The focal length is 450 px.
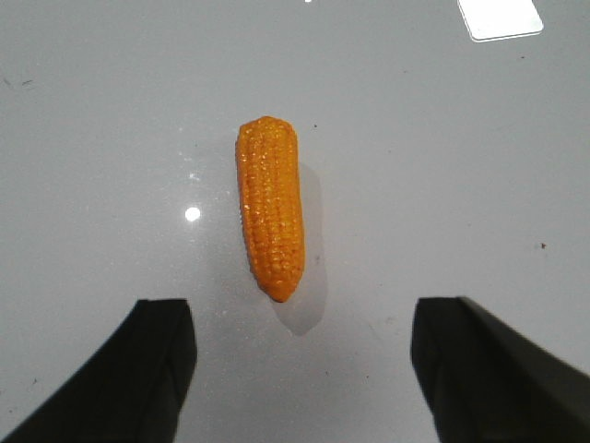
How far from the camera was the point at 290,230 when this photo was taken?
11.38 inches

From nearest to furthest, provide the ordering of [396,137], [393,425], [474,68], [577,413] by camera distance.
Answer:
[577,413] → [393,425] → [396,137] → [474,68]

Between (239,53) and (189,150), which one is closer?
(189,150)

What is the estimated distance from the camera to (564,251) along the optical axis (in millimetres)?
303

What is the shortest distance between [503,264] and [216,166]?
0.22 meters

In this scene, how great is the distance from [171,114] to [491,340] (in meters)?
0.35

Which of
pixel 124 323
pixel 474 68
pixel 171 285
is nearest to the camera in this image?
pixel 124 323

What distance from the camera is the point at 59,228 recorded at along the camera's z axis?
34.8cm

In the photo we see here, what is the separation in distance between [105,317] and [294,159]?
0.17 m

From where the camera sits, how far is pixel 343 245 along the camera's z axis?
32.0 centimetres

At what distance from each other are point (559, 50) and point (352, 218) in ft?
0.78

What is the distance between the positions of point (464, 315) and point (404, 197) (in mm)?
241

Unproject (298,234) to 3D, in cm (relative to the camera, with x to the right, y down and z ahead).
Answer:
(0.4, 1.5, 29.2)

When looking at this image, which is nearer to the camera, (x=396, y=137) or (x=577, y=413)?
(x=577, y=413)

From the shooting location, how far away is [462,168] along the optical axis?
34.1cm

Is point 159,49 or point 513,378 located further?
point 159,49

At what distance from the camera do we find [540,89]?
370 millimetres

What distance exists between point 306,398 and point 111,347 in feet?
0.68

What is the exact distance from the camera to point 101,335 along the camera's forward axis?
0.30 meters

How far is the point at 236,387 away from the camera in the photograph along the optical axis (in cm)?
28.1

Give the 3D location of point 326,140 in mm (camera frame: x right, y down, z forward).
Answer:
(28, -57, 366)

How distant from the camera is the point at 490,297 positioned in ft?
0.96

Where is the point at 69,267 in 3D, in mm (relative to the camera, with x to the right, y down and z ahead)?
(-161, 41, 332)
